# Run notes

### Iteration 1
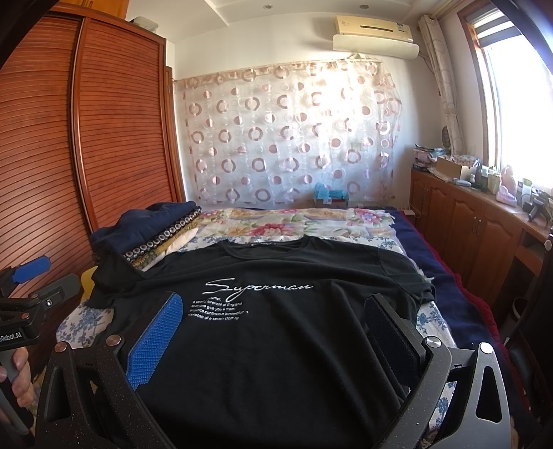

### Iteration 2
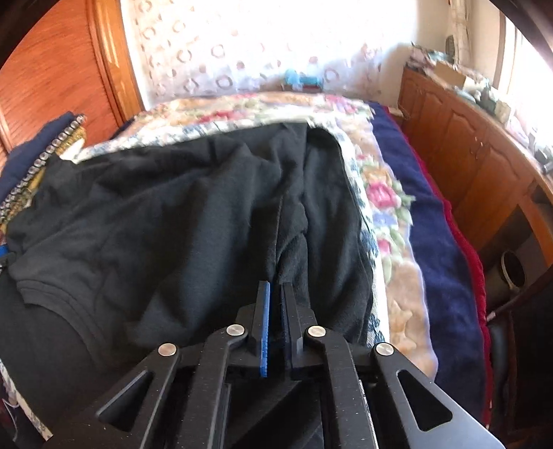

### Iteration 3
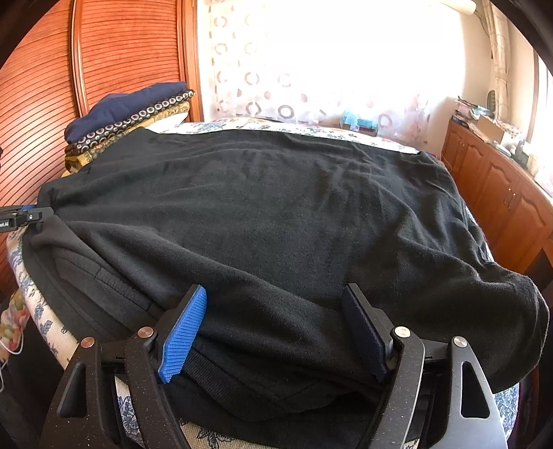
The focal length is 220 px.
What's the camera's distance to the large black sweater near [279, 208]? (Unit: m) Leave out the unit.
0.2
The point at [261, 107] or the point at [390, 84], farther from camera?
point at [261, 107]
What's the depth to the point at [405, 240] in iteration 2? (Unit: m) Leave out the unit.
0.5
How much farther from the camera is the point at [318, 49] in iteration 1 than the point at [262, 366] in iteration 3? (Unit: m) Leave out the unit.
1.6
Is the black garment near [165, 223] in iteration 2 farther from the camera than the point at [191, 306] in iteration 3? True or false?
true
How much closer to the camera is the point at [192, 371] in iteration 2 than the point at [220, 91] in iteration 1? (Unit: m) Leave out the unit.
1.9
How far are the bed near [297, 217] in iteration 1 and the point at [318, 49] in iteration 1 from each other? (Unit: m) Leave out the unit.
1.7
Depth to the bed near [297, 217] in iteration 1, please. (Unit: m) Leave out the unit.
1.5
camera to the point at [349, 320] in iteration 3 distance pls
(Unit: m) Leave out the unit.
0.1
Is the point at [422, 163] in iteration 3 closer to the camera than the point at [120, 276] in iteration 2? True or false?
false
